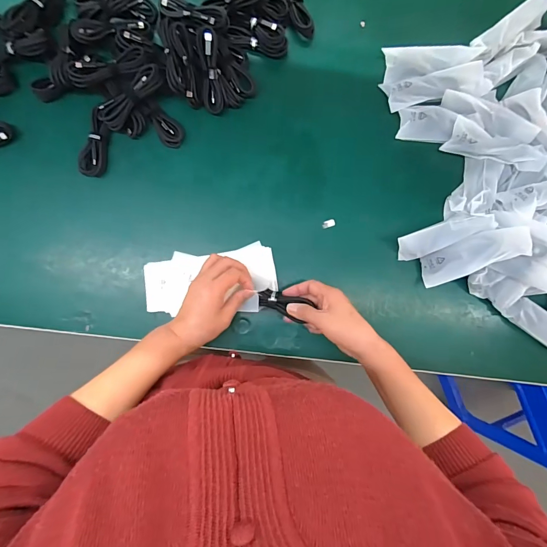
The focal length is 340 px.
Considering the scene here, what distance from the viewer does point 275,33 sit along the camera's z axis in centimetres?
50.4

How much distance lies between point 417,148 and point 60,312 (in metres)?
0.61

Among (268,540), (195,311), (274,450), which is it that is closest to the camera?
(268,540)

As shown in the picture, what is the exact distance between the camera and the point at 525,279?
49.9 cm

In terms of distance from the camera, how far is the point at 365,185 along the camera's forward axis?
0.54 m

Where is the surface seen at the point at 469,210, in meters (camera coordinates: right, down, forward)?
(0.304, -0.098, 0.509)

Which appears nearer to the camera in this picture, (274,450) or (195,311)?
(274,450)

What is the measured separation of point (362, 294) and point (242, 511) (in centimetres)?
40.2

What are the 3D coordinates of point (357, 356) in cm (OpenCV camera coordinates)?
(10.5, 10.2, 41.9)

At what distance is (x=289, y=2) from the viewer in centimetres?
51.8

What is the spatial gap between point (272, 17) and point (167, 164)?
289 mm

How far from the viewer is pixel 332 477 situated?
0.639 feet

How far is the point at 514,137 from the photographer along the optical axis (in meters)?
0.51

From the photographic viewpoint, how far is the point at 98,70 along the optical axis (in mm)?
492

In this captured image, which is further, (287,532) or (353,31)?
(353,31)

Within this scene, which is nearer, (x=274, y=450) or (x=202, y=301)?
(x=274, y=450)

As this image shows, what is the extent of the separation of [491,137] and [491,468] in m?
0.47

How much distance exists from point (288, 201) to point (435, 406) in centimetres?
34.7

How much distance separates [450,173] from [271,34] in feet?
1.19

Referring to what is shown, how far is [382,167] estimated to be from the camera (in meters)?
0.54

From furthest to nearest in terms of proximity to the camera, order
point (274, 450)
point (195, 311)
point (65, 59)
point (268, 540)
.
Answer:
point (65, 59)
point (195, 311)
point (274, 450)
point (268, 540)

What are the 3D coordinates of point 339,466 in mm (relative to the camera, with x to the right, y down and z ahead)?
(39, 113, 200)

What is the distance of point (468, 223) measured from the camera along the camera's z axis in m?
0.50
